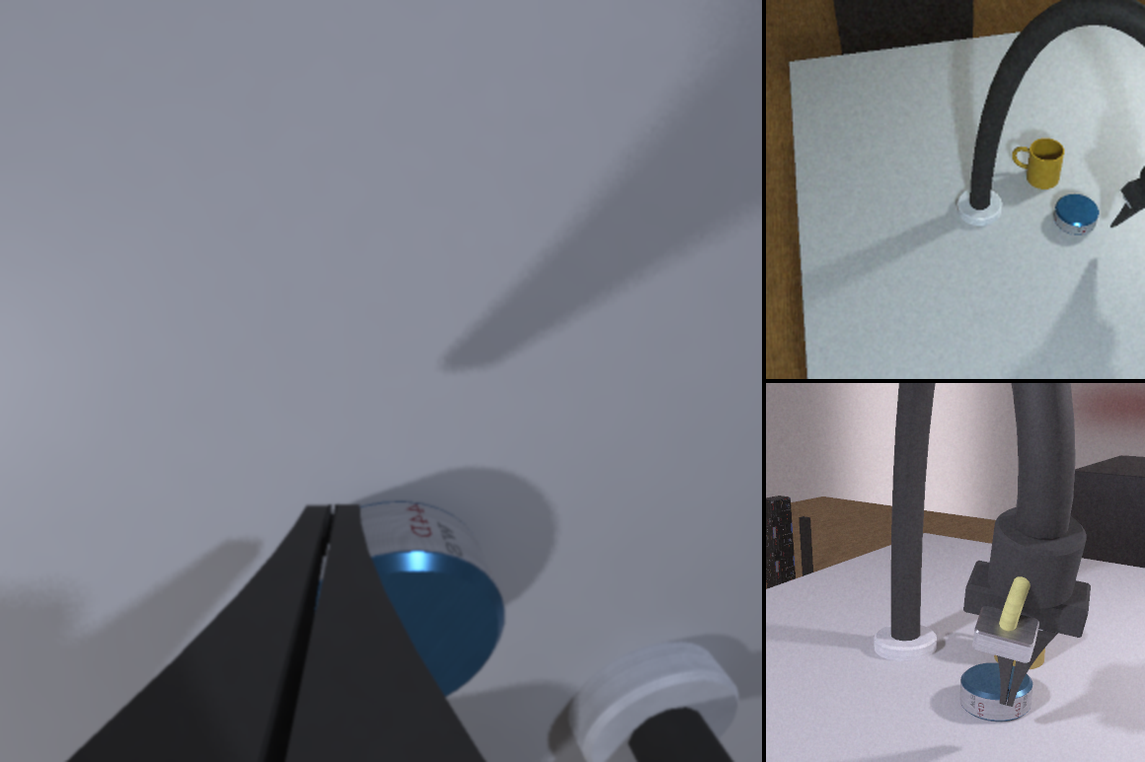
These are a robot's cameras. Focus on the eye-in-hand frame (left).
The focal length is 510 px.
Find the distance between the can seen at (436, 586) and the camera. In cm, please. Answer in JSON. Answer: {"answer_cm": 17.3}
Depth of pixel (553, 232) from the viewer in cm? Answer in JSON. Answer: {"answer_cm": 16.2}
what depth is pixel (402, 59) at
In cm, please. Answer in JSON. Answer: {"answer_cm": 13.5}
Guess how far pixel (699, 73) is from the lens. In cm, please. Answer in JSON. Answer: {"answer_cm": 14.7}
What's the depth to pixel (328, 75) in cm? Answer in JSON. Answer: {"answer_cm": 13.4}
